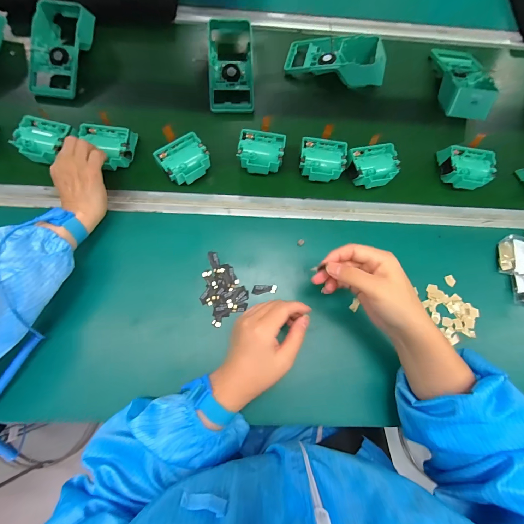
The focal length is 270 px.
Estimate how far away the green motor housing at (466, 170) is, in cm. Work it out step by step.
Edges: (437, 164), (496, 164)
Physical size ≈ 10.2 cm
Size in pixels = 496 - 437 = 59 px
Distance = focal length * physical size / size in pixels = 270 * 10.2 / 59 = 46.7 cm
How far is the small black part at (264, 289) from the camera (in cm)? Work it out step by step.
Edges: (252, 290), (276, 290)
Physical size ≈ 3.7 cm
Size in pixels = 276 - 252 = 24 px
Distance = focal length * physical size / size in pixels = 270 * 3.7 / 24 = 41.6 cm
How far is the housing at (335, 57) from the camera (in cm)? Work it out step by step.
Edges: (283, 64), (386, 63)
Physical size ≈ 19.9 cm
Size in pixels = sqrt((386 - 283)^2 + (64 - 63)^2) = 103 px
Distance = focal length * physical size / size in pixels = 270 * 19.9 / 103 = 52.2 cm
